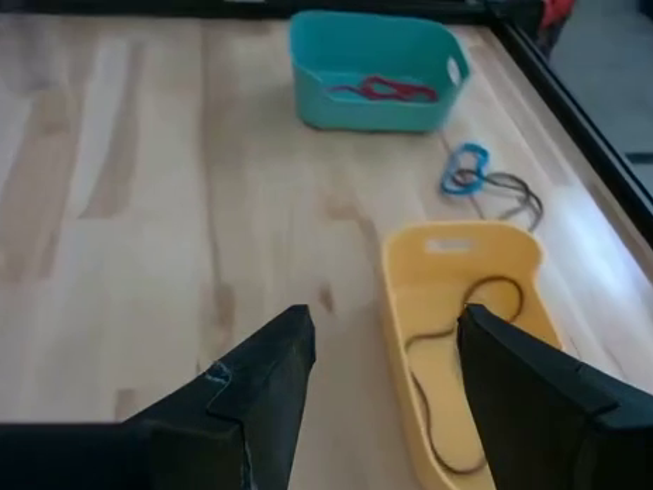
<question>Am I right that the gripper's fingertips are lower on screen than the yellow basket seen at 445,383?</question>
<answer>no</answer>
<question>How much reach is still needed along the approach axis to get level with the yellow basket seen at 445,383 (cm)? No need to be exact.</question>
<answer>13</answer>
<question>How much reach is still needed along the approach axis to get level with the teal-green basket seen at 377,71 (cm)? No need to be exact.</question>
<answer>40</answer>
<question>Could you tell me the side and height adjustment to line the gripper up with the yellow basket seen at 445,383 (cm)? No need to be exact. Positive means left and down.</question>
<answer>[-5, 12]</answer>
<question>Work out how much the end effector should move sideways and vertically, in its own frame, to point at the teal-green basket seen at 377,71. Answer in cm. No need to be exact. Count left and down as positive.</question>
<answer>[-2, -6]</answer>
